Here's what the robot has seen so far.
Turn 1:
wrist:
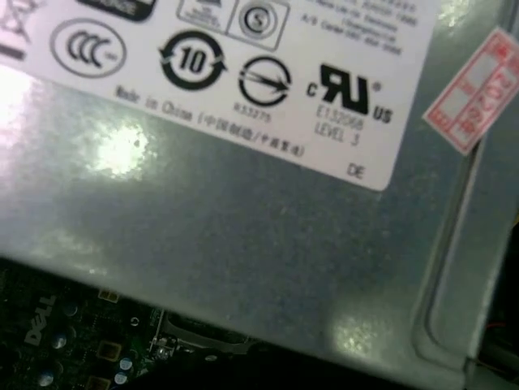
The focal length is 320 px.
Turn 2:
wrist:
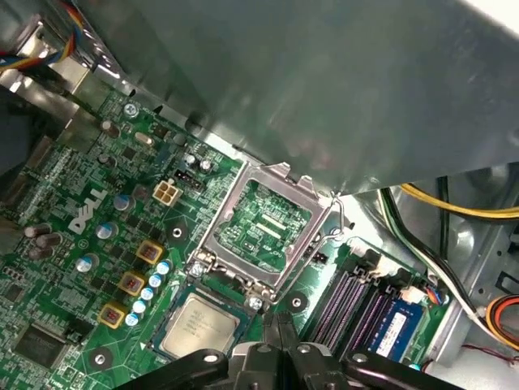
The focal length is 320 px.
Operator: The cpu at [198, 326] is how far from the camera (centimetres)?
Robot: around 16.5 cm
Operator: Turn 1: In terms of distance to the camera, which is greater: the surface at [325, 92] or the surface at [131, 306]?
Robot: the surface at [131, 306]
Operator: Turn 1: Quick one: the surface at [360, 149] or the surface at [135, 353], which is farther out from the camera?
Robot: the surface at [135, 353]
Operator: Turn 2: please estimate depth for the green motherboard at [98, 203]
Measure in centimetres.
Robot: around 17.0 cm
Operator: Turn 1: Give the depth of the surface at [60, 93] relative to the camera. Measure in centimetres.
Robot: around 3.4 cm
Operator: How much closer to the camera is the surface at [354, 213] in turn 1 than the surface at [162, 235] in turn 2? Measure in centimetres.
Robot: 13.7 cm
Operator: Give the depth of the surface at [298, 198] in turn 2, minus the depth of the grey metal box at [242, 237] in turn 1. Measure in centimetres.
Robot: 12.9 cm
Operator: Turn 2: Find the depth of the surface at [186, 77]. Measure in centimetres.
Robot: around 12.5 cm
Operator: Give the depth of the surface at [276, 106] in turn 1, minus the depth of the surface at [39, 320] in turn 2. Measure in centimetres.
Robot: -12.7 cm
